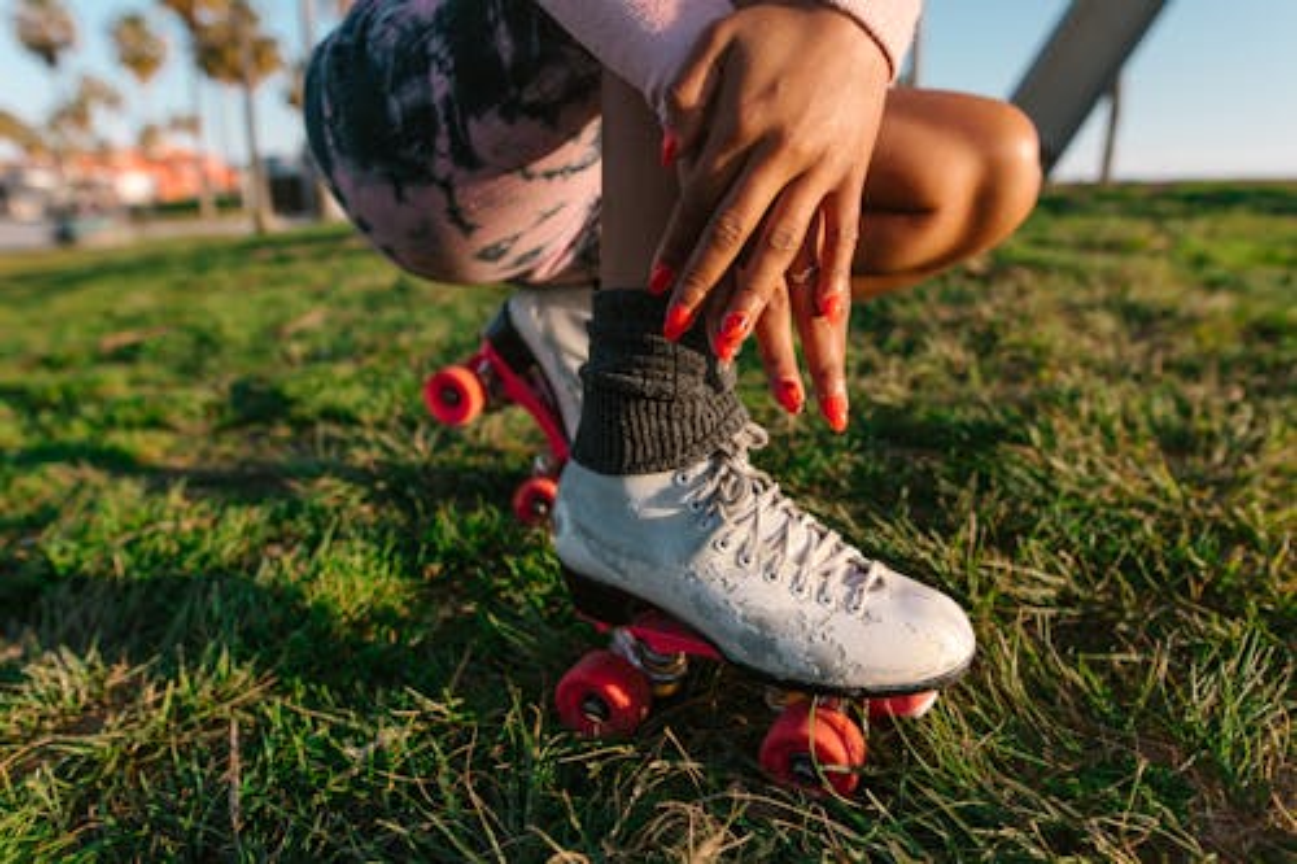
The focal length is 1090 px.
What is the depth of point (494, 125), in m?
0.763
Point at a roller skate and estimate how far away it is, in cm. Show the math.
Pixel: (748, 613)
Endpoints: (556, 530), (940, 686)
Size in the image = sqrt((940 - 556)^2 + (686 - 530)^2) = 414 px
True size: about 25.1 cm
Depth = focal length * true size / size in the image = 1090 * 25.1 / 414 = 66.1 cm
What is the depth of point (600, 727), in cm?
68.3
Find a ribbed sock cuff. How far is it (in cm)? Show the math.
Pixel: (649, 393)
Endpoints: (616, 291), (675, 465)
Size in the image = sqrt((675 - 616)^2 + (465 - 291)^2) = 184 px
True size: about 10.9 cm
Depth = focal length * true size / size in the image = 1090 * 10.9 / 184 = 64.6 cm
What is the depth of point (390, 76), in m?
0.797
